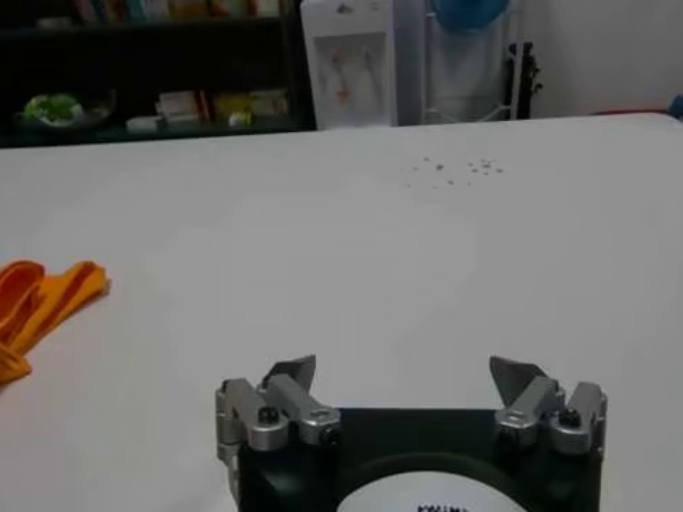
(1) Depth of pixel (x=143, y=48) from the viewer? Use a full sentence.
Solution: The camera sees pixel (x=143, y=48) at a depth of 192.3 centimetres.
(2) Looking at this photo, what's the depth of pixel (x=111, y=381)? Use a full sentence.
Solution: From where the picture was taken, pixel (x=111, y=381) is about 31.6 centimetres away.
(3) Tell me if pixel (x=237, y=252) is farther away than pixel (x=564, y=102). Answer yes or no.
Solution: no
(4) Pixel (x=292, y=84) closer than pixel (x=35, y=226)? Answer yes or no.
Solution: no
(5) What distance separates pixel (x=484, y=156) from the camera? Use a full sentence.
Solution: In camera coordinates, pixel (x=484, y=156) has a depth of 55.0 centimetres.
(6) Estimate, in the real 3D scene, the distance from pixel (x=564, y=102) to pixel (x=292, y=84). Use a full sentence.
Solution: Measured in 3D, the distance from pixel (x=564, y=102) to pixel (x=292, y=84) is 114.7 centimetres.
